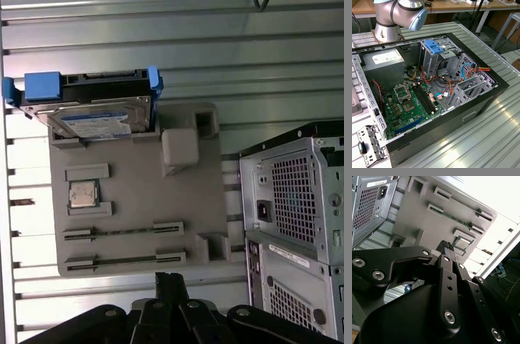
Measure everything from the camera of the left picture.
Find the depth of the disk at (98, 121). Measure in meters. 0.268 m
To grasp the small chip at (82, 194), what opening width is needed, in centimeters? 3.7 cm
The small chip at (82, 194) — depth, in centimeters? 34.9 cm
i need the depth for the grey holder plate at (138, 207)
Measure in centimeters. 35.9 cm
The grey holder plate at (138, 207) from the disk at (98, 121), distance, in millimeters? 133 mm
